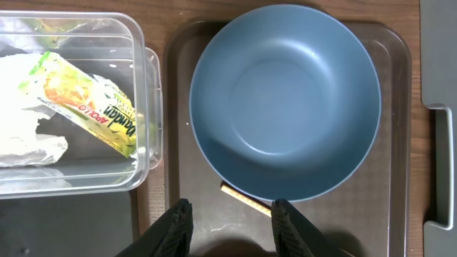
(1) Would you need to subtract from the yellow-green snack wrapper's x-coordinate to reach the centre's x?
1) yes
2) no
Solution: 2)
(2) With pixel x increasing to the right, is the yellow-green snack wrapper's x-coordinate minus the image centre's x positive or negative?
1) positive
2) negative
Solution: 2)
